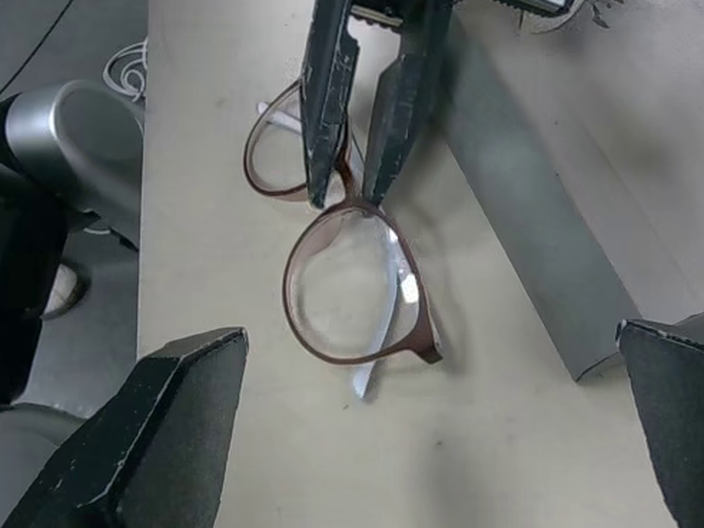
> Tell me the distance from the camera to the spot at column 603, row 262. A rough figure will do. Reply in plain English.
The depth is 15 centimeters.
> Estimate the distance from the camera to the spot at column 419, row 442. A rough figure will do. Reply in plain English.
16 centimeters or so.
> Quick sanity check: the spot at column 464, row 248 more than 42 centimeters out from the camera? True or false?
false
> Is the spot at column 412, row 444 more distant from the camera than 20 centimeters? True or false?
false
